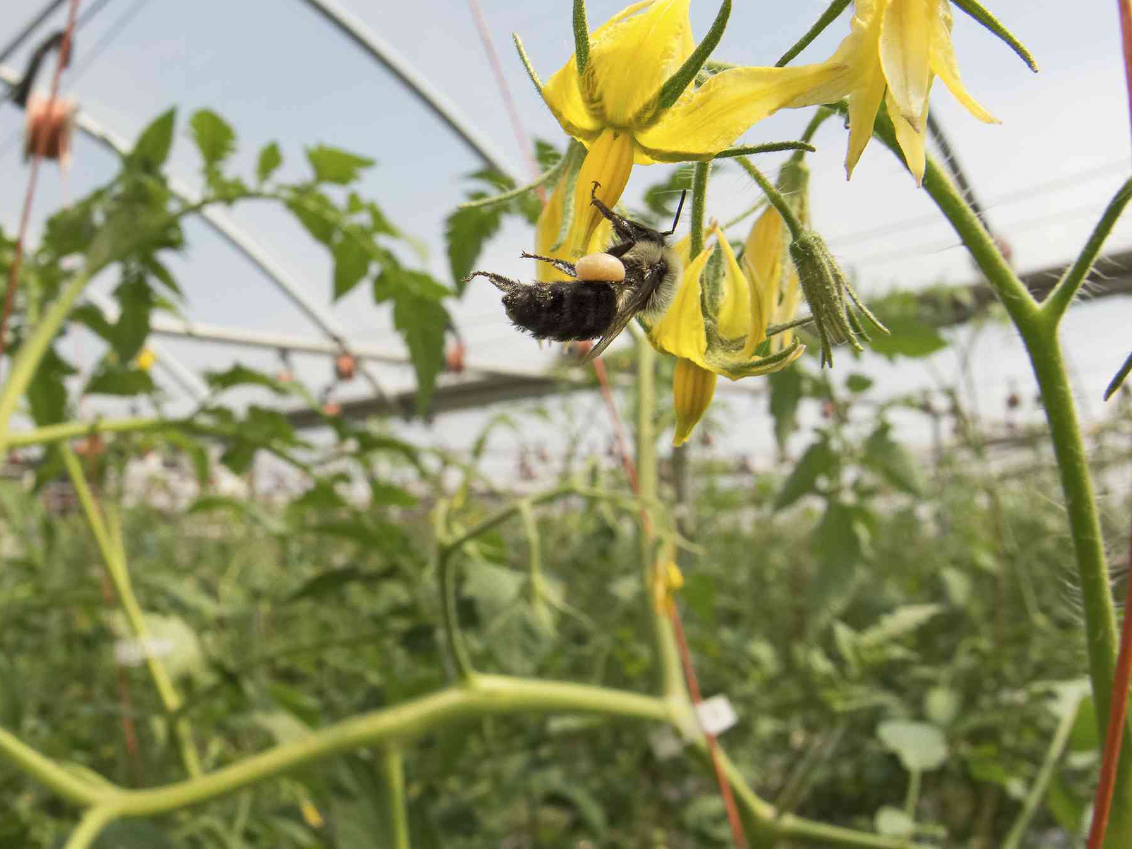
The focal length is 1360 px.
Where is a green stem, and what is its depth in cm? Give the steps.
Location: (392, 728)
Edges: (105, 801), (665, 701)
Size in pixels = sqrt((665 - 105)^2 + (801 - 701)^2) = 569 px
Real size: about 11.3 cm
Distance from the camera = focal length * real size / size in pixels = 1360 * 11.3 / 569 = 27.0 cm
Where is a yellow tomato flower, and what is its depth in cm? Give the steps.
Location: (642, 91)
Edges: (560, 124), (849, 58)
Size in pixels = sqrt((849 - 560)^2 + (124 - 58)^2) = 296 px
Real size: about 2.7 cm
Distance from the camera = focal length * real size / size in pixels = 1360 * 2.7 / 296 = 12.4 cm
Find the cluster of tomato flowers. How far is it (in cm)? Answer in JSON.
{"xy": [720, 103], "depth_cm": 11.9}
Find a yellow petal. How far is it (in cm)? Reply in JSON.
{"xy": [866, 53], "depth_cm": 12.2}
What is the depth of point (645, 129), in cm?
12.4
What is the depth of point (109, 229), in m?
0.364
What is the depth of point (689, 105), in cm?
12.2
